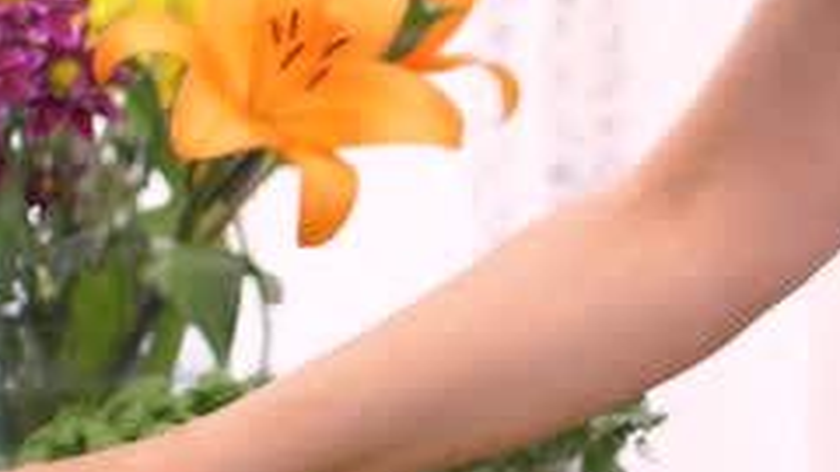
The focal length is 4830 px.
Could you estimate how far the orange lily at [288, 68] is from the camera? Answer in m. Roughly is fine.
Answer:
approximately 2.7 m
